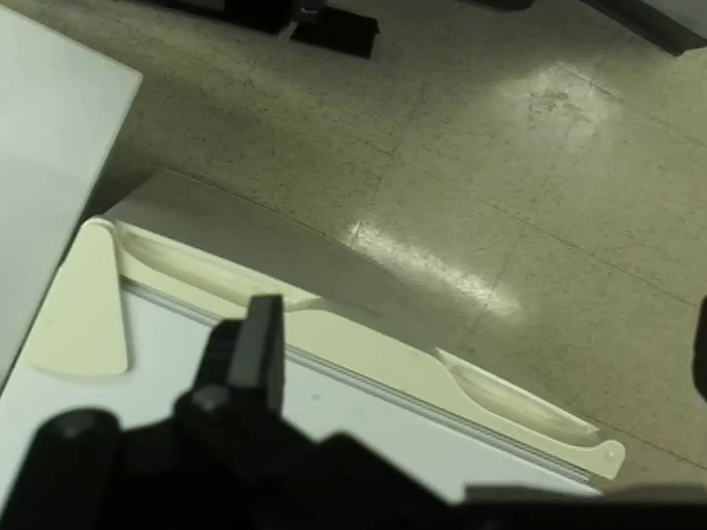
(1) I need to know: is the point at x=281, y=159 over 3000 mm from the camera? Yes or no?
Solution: no
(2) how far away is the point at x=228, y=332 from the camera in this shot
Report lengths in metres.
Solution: 0.142
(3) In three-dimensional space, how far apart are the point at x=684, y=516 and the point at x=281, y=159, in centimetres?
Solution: 130.0
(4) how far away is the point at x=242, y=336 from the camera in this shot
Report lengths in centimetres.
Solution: 14.1
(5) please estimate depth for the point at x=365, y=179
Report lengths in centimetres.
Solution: 139.1
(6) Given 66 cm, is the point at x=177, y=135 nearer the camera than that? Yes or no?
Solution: no
